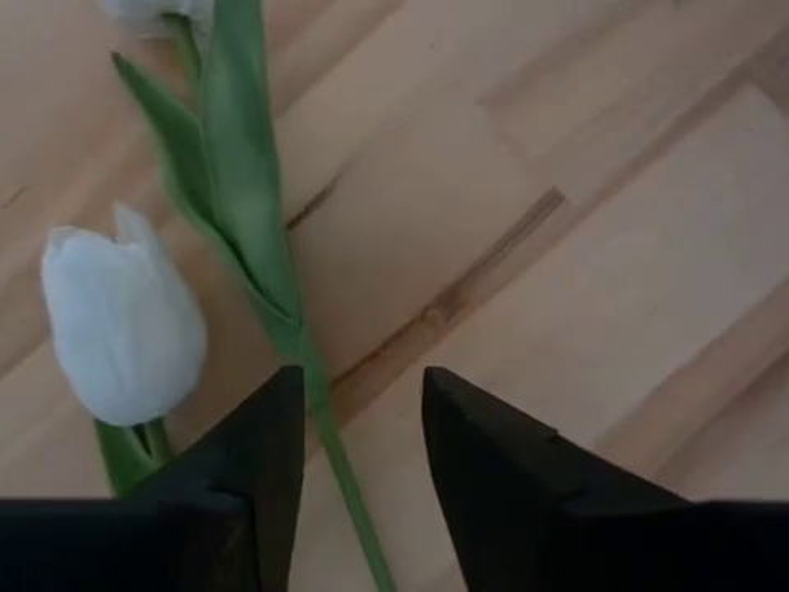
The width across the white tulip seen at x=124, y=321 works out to 33 mm.
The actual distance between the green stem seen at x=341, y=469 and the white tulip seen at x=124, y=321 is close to 64 mm.
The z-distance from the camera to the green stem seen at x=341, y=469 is 134 mm.
